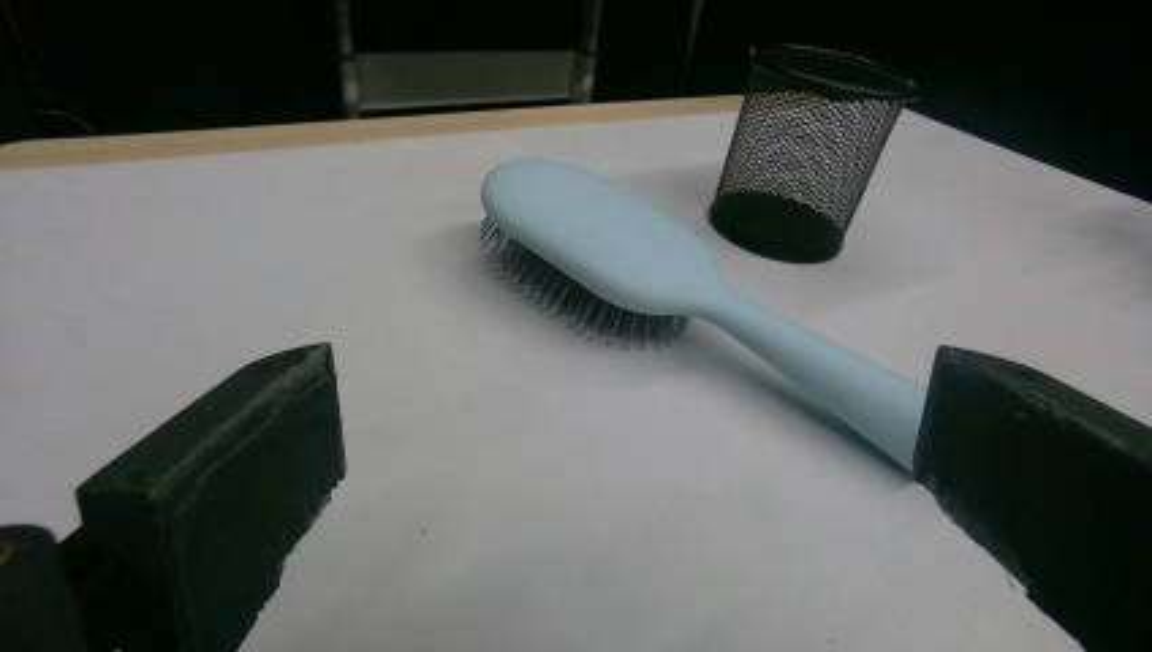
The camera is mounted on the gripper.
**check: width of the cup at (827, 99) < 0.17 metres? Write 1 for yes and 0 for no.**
1

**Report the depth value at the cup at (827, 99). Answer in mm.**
284 millimetres.

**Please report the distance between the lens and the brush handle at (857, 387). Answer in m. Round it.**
0.22 metres.

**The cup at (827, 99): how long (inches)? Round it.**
5 inches.

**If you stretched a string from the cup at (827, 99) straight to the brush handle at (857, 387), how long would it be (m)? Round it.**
0.15 metres.

